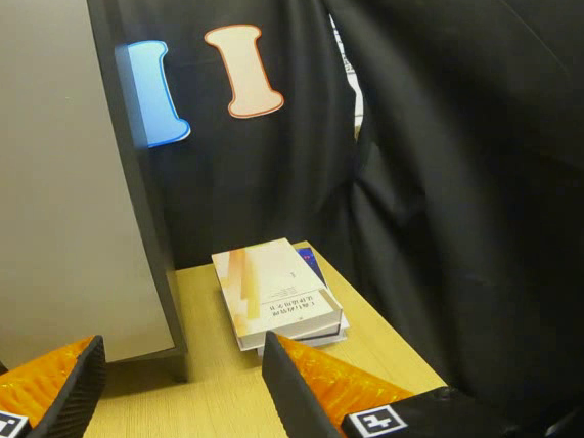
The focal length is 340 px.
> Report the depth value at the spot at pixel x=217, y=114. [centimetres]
78.0 centimetres
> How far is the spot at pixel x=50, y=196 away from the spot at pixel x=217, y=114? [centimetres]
60.8 centimetres
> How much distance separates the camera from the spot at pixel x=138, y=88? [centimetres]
60.2 centimetres
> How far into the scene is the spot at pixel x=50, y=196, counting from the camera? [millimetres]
246 millimetres
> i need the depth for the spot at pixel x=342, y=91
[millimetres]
924 millimetres
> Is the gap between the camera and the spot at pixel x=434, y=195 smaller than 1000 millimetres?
yes
